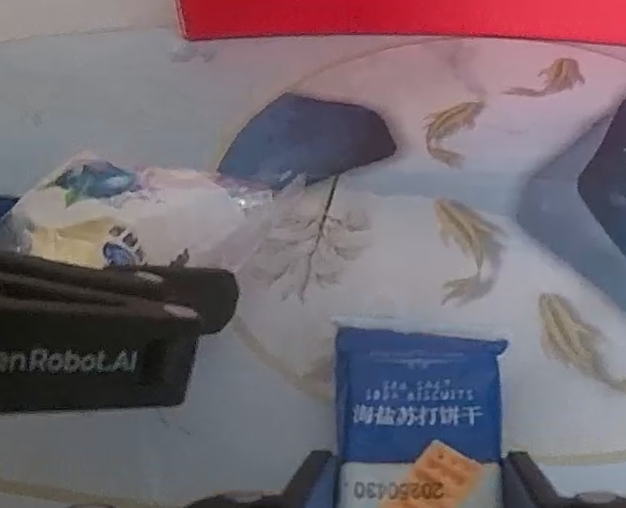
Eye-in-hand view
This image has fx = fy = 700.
- Relative to the camera, is the spot at pixel (405, 224) nearer than the spot at pixel (574, 341)?
- no
- Depth estimate for the spot at pixel (407, 141), please.
- 292 mm
- Using depth, how far is the spot at pixel (193, 304) from the spot at pixel (407, 141)?
- 148 mm
- How much extra distance from the camera does the spot at pixel (118, 34) have compared with the spot at pixel (562, 473)?
- 231 mm
- Could you check if the spot at pixel (193, 304) is closer to the camera than 300 mm?
- yes
- Tell me the distance from the viewpoint to the spot at pixel (99, 457).
- 196 mm
